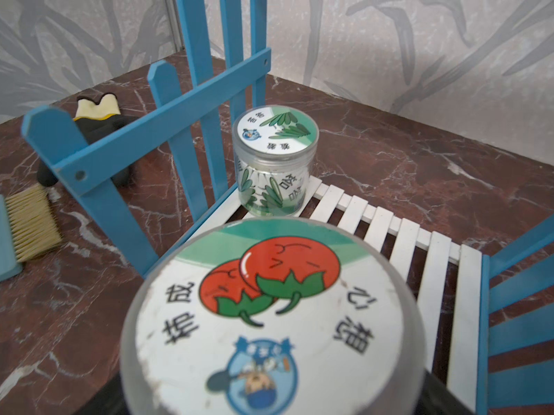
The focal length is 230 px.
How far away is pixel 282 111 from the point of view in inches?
9.75

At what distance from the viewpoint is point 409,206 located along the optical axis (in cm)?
31.8

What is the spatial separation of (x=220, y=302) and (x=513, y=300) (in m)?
0.25

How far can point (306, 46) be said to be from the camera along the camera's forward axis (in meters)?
0.51

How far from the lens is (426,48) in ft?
1.36

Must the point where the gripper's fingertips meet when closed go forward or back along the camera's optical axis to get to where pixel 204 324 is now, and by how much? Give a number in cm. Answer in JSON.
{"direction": "back", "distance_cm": 3.3}

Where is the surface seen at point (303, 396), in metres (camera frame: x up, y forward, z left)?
(-0.037, 0.048, -0.005)

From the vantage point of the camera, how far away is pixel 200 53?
0.17 m

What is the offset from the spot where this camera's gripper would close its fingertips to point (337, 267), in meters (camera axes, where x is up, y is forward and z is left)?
(0.032, -0.015, -0.022)

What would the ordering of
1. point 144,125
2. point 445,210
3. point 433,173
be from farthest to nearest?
point 433,173, point 445,210, point 144,125

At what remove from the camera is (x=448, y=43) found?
399 mm

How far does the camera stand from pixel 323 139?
402 millimetres

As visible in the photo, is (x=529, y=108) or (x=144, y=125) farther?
(x=529, y=108)

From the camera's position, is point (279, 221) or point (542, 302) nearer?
point (279, 221)

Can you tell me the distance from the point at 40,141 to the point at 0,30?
0.51m

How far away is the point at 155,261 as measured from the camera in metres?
0.22

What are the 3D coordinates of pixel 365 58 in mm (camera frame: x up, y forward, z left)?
(276, 470, -174)

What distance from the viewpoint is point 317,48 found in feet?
1.65

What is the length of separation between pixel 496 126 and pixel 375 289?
53.3 centimetres

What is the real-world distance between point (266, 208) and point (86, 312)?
0.19 m

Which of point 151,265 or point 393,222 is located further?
point 393,222

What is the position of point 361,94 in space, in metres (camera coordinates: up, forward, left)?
(0.227, 0.511, -0.182)

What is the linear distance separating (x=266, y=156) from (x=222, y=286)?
14.5cm

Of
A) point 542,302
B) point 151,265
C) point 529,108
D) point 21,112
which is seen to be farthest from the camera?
point 21,112

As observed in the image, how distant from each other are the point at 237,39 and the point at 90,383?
0.29 metres

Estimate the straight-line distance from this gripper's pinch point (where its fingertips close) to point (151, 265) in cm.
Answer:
17.4

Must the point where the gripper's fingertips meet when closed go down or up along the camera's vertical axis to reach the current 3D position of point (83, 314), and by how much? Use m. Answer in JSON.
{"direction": "down", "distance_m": 0.041}
